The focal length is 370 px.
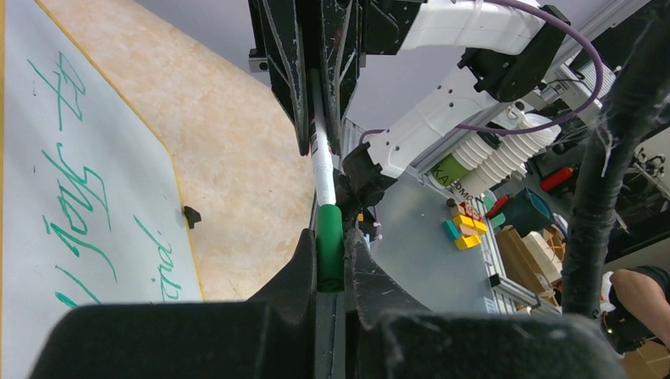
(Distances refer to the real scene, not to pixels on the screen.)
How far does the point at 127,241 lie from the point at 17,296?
127 mm

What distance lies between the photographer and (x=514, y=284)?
2.964 ft

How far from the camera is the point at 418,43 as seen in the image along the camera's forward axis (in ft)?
1.188

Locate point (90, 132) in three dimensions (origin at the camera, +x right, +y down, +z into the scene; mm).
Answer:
(-205, -48, 303)

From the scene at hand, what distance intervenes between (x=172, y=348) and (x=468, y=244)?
940 millimetres

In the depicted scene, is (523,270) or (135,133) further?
(523,270)

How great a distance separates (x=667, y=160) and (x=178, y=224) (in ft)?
16.242

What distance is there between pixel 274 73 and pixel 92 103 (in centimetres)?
20.2

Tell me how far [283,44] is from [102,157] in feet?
0.695

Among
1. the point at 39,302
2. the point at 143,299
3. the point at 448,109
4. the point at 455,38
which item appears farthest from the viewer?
the point at 448,109

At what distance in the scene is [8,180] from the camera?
192mm

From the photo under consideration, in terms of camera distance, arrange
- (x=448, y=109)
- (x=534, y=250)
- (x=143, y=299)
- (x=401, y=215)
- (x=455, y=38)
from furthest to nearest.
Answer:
(x=534, y=250) > (x=401, y=215) > (x=448, y=109) > (x=455, y=38) > (x=143, y=299)

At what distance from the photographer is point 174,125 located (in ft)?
1.926

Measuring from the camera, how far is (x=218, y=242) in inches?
20.21

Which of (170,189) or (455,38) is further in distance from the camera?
(170,189)

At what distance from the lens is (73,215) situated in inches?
9.38

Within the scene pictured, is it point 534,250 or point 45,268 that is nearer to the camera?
point 45,268

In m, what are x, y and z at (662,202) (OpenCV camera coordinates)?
(3.350, 0.134, 3.701)

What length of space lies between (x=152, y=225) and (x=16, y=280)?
0.188 meters

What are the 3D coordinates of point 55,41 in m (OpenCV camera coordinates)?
(-0.232, -0.123, 0.300)

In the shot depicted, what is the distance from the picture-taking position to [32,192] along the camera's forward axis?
208mm

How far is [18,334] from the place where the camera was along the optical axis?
0.165 meters

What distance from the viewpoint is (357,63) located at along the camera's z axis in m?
0.245
